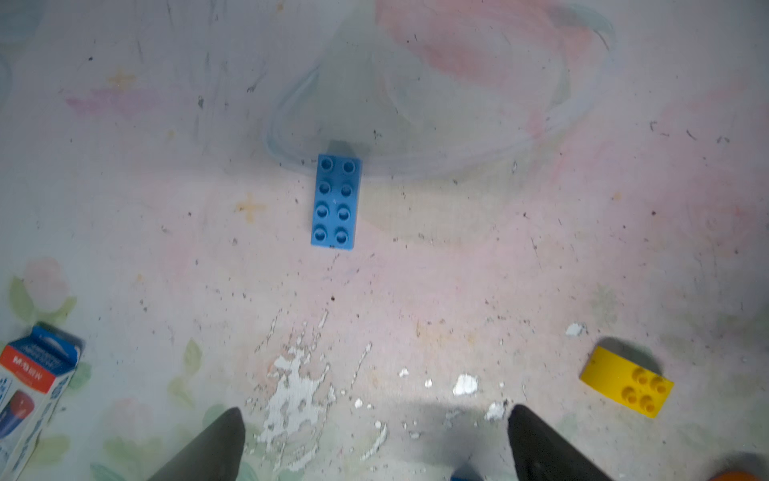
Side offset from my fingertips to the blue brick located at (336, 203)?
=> Just about 0.030m to the left.
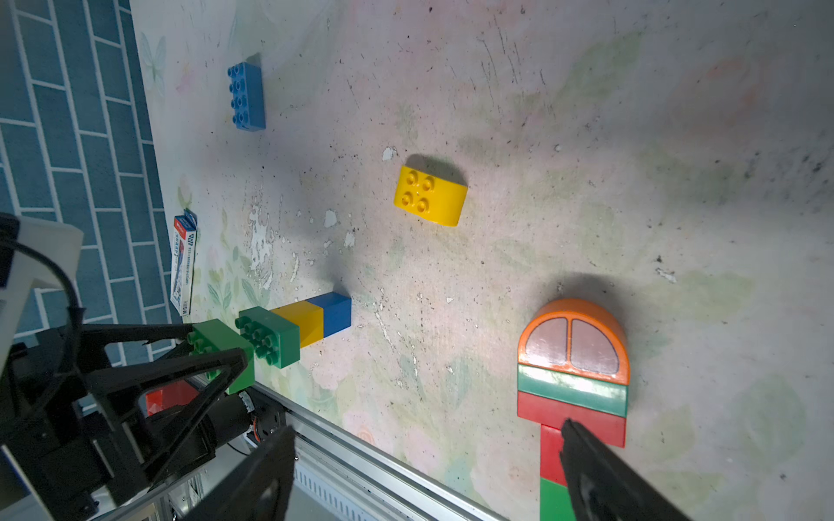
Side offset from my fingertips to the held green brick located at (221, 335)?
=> Just about 0.155m to the left.
